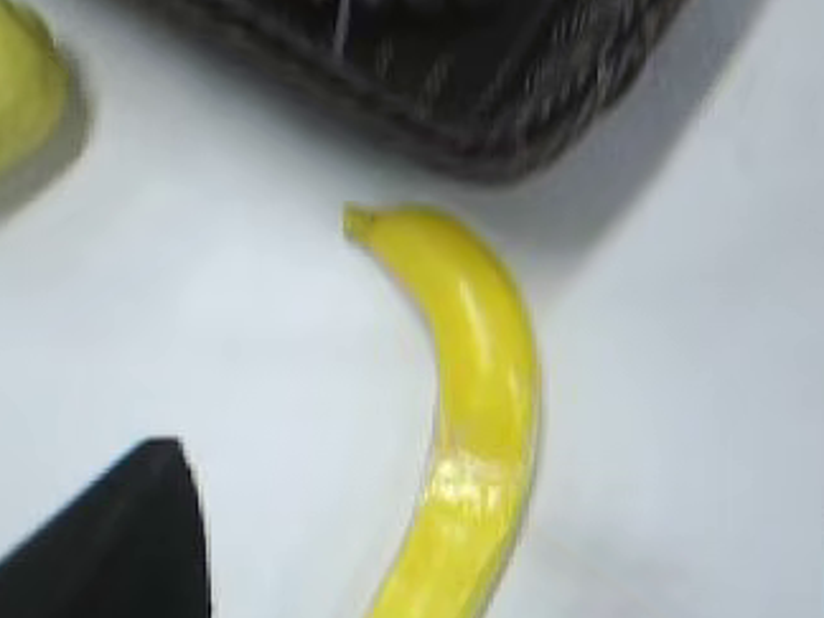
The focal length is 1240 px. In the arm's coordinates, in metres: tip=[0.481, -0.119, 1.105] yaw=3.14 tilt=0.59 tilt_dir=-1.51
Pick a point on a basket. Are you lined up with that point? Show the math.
Basket: at (563, 92)
Where the gripper would land: (558, 498)
Offset right in the image ≈ 0.004 m
Offset up in the image ≈ 0.113 m
Image right, in the arm's axes = (cos(yaw), sin(yaw)) = (cos(3.14), sin(3.14)) = (-1.000, 0.002)
Image up, in the arm's axes = (-sin(yaw), cos(yaw)) = (-0.002, -1.000)
Move = offset right × image right + offset up × image up = 0.004 × (-1.000, 0.002) + 0.113 × (-0.002, -1.000) = (-0.004, -0.113) m
Target = tip + move = (0.481, -0.119) + (-0.004, -0.113) = (0.477, -0.232) m
Distance to move = √((-0.004)² + (-0.113)²) = 0.113 m
Lined up (within 0.02 m)? 0.113 ≥ 0.02, so no
